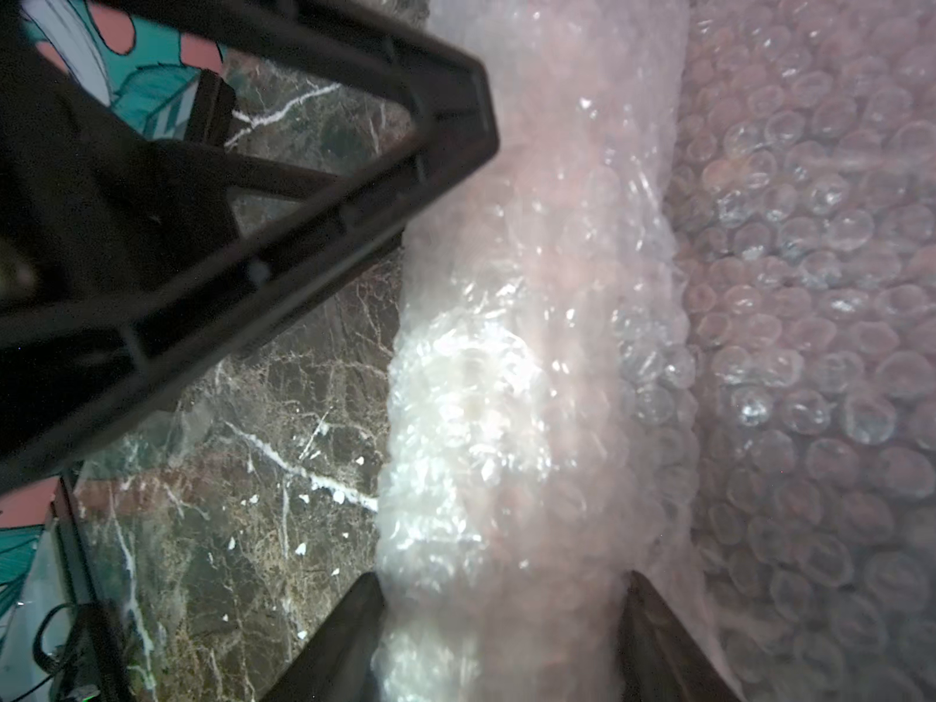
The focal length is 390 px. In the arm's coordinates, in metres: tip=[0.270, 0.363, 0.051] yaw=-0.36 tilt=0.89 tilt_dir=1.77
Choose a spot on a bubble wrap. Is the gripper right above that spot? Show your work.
Bubble wrap: pixel (868, 191)
Where the gripper would land: (500, 584)
Offset right in the picture ≈ 0.087 m
Offset up in the picture ≈ 0.088 m
Picture right, in the arm's axes = (cos(yaw), sin(yaw)) = (cos(-0.36), sin(-0.36)) = (0.936, -0.352)
Picture up, in the arm's axes = (-sin(yaw), cos(yaw)) = (0.352, 0.936)
Move = offset right × picture right + offset up × picture up = 0.087 × (0.936, -0.352) + 0.088 × (0.352, 0.936) = (0.112, 0.052) m
Goal = tip + move = (0.270, 0.363) + (0.112, 0.052) = (0.382, 0.415) m
Length of the move = √(0.112² + 0.052²) = 0.123 m
Lined up (within 0.02 m)? 0.123 ≥ 0.02, so no
